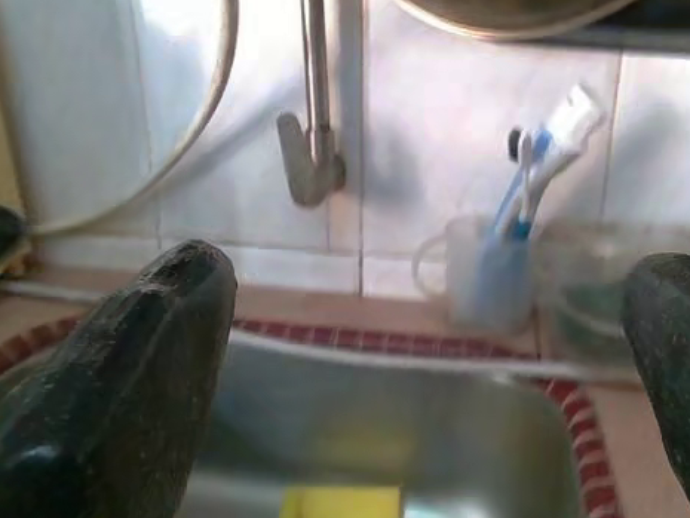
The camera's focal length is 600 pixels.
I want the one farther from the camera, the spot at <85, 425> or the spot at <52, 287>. the spot at <52, 287>
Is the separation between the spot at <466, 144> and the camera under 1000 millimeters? yes
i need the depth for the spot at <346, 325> about 478 millimeters
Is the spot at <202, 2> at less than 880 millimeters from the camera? yes
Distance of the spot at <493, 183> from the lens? about 468 millimeters
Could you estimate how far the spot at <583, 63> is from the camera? about 422 millimeters
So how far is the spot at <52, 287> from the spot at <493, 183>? about 384 millimeters
